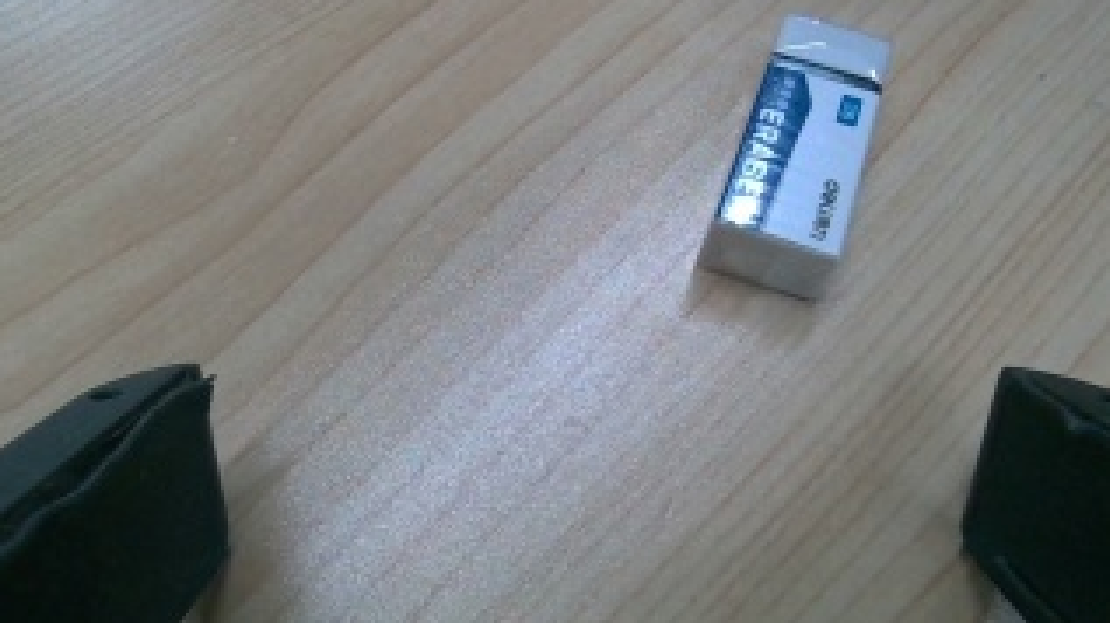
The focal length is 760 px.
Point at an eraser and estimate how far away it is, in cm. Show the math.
Pixel: (800, 152)
Opposite edges: (743, 137), (859, 176)
Size in the image = sqrt((859 - 743)^2 + (176 - 137)^2) = 122 px
Actual size ≈ 1.7 cm
Depth = focal length * actual size / size in the image = 760 * 1.7 / 122 = 10.6 cm
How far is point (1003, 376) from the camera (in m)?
0.081
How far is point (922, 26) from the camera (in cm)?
13.2
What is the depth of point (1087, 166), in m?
0.120
